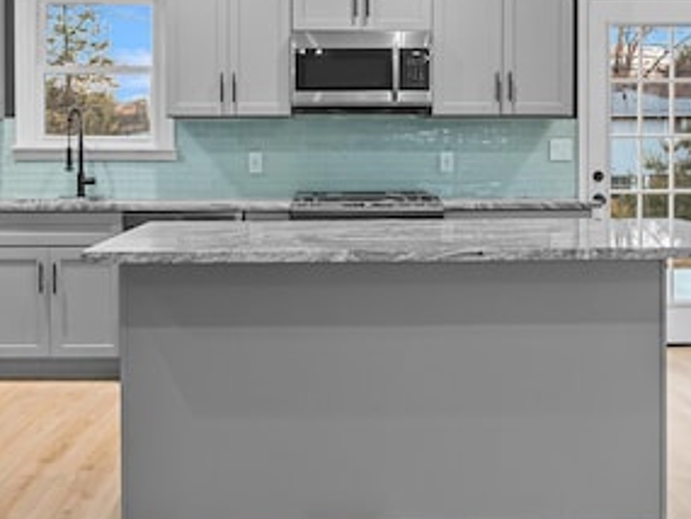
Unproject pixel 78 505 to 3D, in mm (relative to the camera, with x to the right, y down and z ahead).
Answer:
(-886, 808, 3078)

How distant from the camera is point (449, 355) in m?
2.84

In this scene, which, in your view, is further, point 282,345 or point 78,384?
point 78,384

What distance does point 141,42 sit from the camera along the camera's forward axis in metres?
5.19

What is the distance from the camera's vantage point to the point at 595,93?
527 cm

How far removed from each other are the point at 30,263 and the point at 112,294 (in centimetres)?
45

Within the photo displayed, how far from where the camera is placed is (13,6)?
505 cm

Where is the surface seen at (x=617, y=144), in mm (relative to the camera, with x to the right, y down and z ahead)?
(1572, -675, 5331)

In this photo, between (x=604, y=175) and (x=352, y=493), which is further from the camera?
(x=604, y=175)

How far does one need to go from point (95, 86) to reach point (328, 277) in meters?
2.97

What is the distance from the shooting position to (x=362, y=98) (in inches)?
188

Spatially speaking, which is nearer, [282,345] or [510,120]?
[282,345]

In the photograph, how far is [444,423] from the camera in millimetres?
2858

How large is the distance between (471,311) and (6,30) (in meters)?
3.54

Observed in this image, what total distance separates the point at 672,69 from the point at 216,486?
3.80m

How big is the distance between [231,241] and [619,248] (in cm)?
110

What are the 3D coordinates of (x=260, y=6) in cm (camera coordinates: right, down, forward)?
(-45, -135, 474)

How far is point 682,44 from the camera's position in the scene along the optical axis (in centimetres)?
529

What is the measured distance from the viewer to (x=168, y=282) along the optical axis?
2.75 m

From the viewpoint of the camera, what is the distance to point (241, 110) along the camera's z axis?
15.8 feet

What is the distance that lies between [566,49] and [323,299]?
268cm
